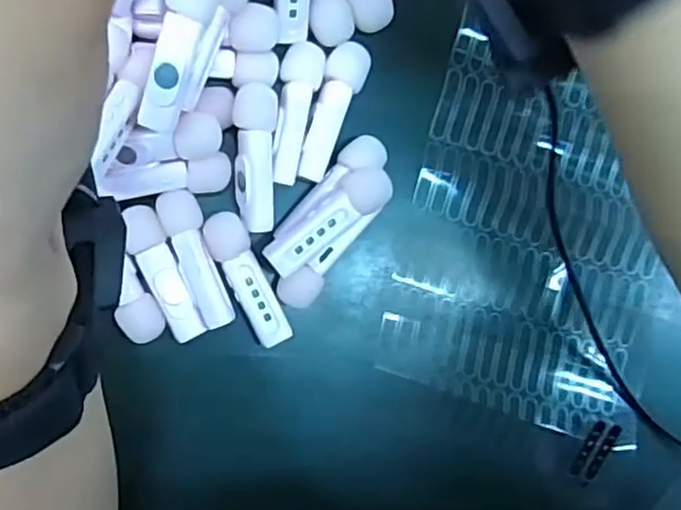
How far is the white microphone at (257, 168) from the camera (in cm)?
29.5
